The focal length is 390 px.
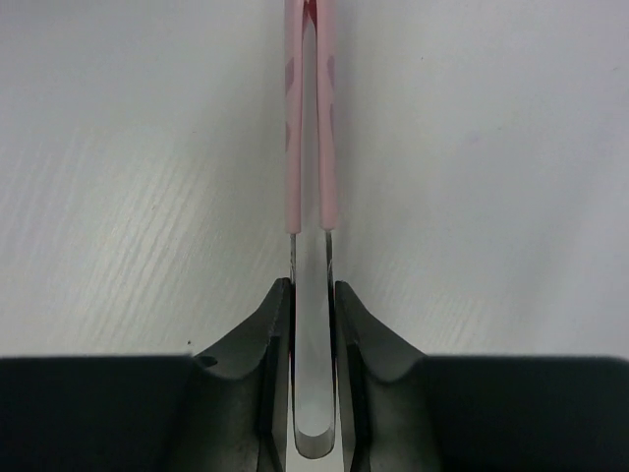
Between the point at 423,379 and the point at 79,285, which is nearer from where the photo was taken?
the point at 423,379

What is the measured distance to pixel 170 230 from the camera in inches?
6.19

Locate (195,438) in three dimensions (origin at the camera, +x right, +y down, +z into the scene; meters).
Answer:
(-0.013, 0.022, 0.042)

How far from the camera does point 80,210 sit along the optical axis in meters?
0.155

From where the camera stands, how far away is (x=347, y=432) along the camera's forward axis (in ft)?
0.305

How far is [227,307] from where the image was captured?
160mm

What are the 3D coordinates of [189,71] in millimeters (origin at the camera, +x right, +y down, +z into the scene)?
(-52, -68, 154)

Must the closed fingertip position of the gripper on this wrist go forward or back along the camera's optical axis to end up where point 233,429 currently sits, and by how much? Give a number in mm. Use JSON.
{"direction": "back", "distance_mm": 94}

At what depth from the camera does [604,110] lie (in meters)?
0.164

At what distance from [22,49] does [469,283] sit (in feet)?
0.672

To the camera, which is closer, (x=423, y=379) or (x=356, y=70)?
(x=423, y=379)

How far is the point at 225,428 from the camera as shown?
0.175ft

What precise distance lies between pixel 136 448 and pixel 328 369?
0.141 meters

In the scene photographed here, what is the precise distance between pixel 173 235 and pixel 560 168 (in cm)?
16.7

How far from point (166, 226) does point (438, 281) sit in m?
0.116

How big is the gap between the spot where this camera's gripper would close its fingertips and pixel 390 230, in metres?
0.042

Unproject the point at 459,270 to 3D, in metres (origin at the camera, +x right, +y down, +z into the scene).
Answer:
(0.061, 0.013, 0.165)

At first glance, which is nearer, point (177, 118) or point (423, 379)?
point (423, 379)

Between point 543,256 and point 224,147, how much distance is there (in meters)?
0.144

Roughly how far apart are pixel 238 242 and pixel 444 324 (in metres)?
0.095

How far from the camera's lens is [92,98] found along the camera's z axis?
6.00 inches

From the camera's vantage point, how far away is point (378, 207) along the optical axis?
0.530 ft

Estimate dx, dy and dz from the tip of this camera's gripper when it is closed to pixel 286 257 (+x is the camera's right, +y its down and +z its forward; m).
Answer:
(-0.012, -0.012, 0.011)

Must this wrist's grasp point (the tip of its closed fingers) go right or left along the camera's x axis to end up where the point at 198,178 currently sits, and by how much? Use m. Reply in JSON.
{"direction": "left", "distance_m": 0.047}

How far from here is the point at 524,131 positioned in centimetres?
16.3
